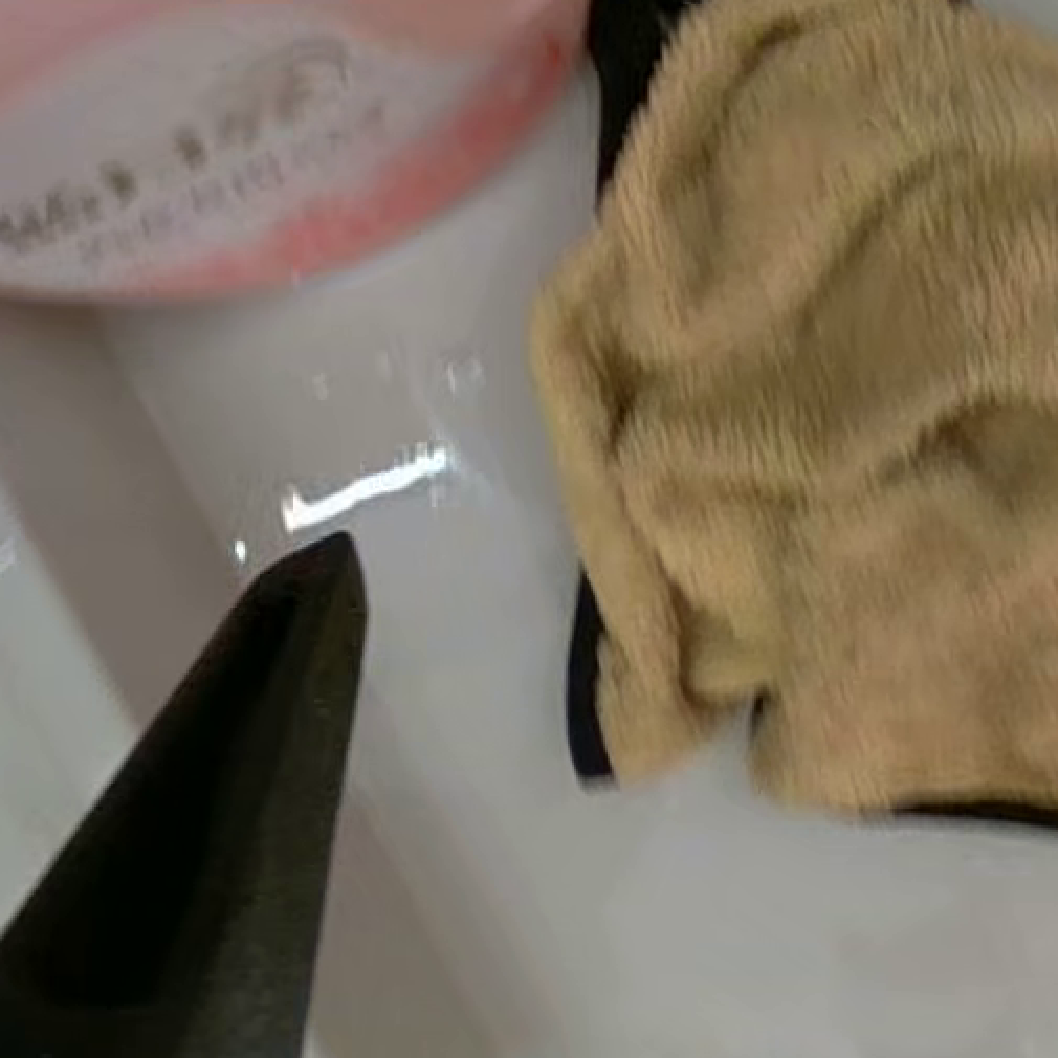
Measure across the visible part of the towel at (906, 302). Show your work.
Actual size ≈ 13.9 cm
Edges: (832, 810), (950, 2)
Size in the image = √((950 - 832)² + (810 - 2)²) = 817 px
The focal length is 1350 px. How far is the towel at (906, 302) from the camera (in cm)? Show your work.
Depth = focal length × actual size / size in the image = 1350 × 13.9 / 817 = 23.0 cm
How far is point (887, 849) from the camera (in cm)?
27.0
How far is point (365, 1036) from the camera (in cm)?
25.2
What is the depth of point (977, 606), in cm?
22.8
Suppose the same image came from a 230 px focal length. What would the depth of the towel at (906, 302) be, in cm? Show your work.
Depth = focal length × actual size / size in the image = 230 × 13.9 / 817 = 3.9 cm
